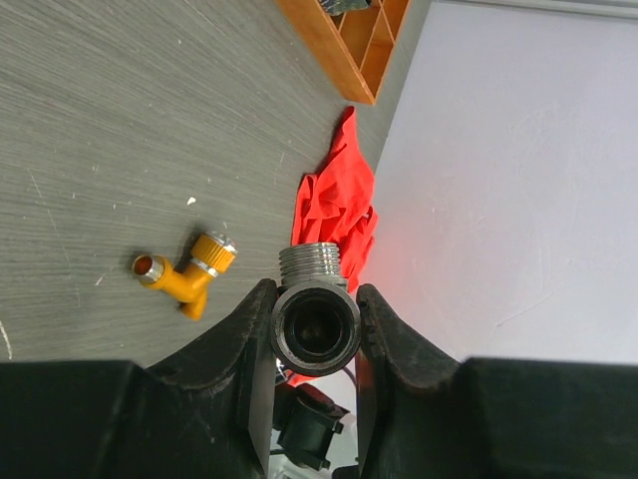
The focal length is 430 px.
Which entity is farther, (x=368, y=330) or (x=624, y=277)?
(x=624, y=277)

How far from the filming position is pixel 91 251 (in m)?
0.304

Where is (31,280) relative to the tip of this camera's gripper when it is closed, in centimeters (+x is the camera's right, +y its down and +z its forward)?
(-17.9, 0.7, 12.0)

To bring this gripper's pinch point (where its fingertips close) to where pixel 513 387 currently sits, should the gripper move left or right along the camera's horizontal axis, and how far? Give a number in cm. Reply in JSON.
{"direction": "right", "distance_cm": 1.8}

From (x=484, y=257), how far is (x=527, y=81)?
333 mm

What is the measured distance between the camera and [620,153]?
0.727 m

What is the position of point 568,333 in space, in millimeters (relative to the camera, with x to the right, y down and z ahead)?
(430, 162, 736)

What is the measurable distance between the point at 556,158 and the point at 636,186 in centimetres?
13.1

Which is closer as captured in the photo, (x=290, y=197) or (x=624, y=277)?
(x=290, y=197)

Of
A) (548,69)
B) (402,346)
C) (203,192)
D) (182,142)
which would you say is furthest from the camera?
(548,69)

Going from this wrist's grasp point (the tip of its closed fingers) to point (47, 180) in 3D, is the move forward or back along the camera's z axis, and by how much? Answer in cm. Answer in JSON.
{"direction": "forward", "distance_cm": 11.0}

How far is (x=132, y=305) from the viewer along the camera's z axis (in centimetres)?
35.7

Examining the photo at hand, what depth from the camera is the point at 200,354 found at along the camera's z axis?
0.084 m

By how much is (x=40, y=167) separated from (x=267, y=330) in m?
0.218

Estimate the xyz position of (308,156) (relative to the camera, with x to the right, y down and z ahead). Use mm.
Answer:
(-14, -110, 569)

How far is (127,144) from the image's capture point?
0.996 feet

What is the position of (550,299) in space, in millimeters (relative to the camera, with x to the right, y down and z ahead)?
(405, 106, 749)

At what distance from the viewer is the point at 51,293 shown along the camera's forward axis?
28.5 centimetres

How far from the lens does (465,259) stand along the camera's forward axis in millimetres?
802

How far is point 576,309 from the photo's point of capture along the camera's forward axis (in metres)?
0.734

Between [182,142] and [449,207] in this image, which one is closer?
[182,142]

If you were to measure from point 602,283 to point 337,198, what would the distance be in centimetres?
48.8

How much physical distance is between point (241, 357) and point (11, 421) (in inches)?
2.09

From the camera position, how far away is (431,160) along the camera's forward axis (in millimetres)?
837

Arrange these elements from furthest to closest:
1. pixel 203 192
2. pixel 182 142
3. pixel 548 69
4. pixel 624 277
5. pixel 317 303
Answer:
1. pixel 548 69
2. pixel 624 277
3. pixel 203 192
4. pixel 182 142
5. pixel 317 303

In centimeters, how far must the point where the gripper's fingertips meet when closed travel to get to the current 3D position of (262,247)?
38.8

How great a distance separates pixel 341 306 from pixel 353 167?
58.4 centimetres
